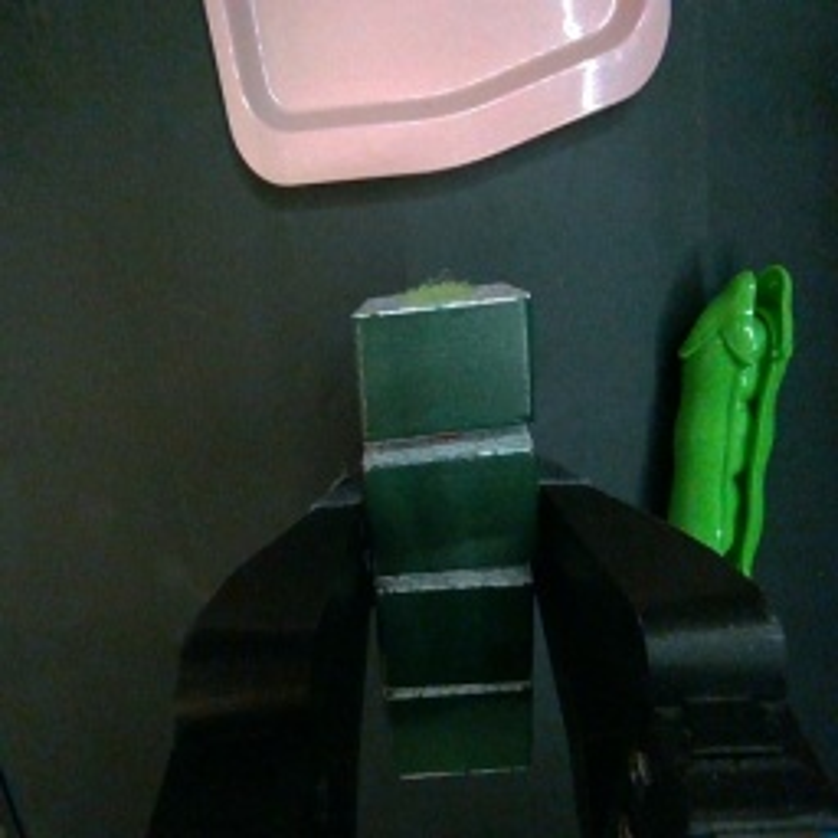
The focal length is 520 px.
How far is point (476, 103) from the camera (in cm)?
17.3
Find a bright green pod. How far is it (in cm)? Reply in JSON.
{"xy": [731, 410], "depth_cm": 17.7}
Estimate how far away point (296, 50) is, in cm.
17.6
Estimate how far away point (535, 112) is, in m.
0.172
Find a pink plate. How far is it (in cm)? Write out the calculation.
Position in the image: (427, 83)
Opposite edges: (224, 93), (633, 93)
Size in the image = 633 - 224 = 409 px
Physical size ≈ 13.9 cm
Depth = focal length × physical size / size in the image = 520 × 13.9 / 409 = 17.7 cm
